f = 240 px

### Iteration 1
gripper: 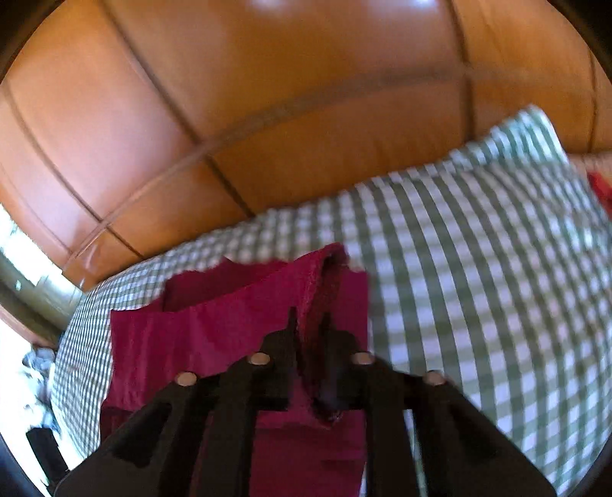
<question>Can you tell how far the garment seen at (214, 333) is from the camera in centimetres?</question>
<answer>approx. 24.8 cm</answer>
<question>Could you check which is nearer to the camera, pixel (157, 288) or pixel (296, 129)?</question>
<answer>pixel (296, 129)</answer>

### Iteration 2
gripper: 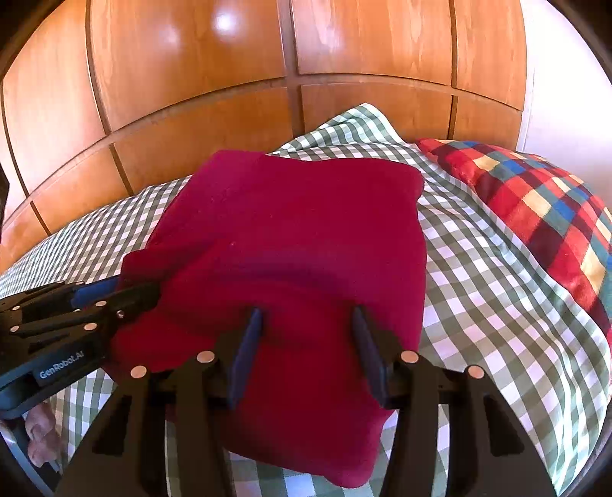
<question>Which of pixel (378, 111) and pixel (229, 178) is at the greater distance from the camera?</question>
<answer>pixel (378, 111)</answer>
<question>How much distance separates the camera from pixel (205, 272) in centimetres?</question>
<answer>approx. 12.6 cm</answer>
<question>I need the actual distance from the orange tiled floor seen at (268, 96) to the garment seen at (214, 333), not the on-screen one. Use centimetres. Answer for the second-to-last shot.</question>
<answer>approx. 28.5 cm</answer>
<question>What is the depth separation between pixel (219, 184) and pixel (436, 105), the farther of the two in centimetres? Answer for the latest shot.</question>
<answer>approx. 18.5 cm</answer>
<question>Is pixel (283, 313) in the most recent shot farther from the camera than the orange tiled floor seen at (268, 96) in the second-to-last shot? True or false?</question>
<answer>false</answer>
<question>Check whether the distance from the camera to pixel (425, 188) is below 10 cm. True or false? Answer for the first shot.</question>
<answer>false</answer>
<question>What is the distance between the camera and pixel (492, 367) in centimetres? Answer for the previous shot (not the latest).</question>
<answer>approx. 13.7 cm</answer>
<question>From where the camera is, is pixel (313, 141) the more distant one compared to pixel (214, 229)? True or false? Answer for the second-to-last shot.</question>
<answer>false</answer>
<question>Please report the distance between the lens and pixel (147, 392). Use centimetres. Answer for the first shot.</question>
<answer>approx. 22.0 cm</answer>
